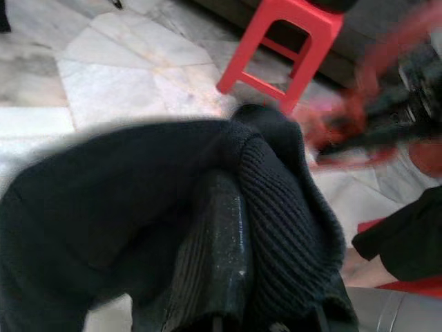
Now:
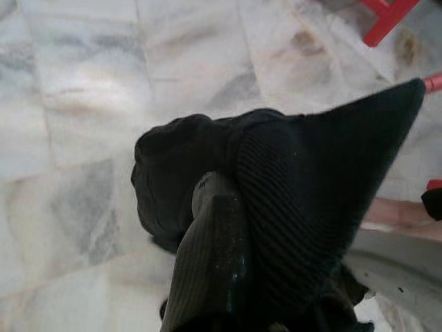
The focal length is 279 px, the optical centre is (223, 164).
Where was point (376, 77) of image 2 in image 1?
hidden
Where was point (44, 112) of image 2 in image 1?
out of view
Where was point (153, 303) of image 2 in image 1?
out of view
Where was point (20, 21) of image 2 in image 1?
out of view
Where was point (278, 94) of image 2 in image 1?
hidden
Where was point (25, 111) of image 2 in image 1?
out of view
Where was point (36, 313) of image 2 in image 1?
out of view
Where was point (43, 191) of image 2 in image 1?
out of view
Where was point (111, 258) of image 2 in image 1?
out of view
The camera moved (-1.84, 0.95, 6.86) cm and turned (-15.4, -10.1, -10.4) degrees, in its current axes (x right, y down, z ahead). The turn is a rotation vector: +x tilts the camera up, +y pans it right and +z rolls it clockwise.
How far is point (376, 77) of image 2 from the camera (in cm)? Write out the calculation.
In image 1: hidden, so can't triangulate
Depth by eye ≈ 98.8 cm
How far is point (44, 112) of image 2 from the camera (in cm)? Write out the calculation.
In image 1: out of view, so can't triangulate
Depth by eye ≈ 68.8 cm
